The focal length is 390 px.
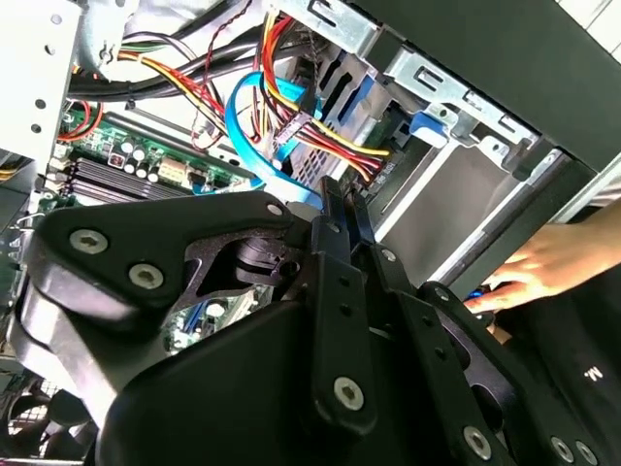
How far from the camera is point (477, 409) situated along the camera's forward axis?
2.94 inches

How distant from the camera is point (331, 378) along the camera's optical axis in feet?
0.215

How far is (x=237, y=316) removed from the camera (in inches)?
16.48

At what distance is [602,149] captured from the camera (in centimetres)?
17.2

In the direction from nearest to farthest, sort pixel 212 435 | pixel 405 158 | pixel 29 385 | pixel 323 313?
1. pixel 212 435
2. pixel 323 313
3. pixel 405 158
4. pixel 29 385

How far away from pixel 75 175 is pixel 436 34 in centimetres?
27.9

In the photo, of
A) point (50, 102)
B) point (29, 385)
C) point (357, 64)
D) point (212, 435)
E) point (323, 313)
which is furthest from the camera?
point (29, 385)

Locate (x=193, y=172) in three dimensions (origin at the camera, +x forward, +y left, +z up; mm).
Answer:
(312, 94, 48)

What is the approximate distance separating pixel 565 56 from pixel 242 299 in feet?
1.131

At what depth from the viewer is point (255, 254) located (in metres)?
0.109

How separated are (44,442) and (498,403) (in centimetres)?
36.3

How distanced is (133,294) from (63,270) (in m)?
0.012

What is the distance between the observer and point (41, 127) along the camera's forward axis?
0.452 feet

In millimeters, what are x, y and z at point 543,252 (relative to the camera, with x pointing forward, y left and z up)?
(428, -264, -24)

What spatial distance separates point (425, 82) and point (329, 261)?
89mm

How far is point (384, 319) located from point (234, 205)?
0.167 ft

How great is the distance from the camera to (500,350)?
10.5 centimetres

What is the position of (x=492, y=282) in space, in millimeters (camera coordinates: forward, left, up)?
(444, -213, -60)

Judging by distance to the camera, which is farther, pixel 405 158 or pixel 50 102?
pixel 405 158

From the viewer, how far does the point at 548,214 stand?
19.2cm

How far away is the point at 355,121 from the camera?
18.8cm

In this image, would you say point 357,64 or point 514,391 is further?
point 357,64

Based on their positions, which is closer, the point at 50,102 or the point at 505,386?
the point at 505,386
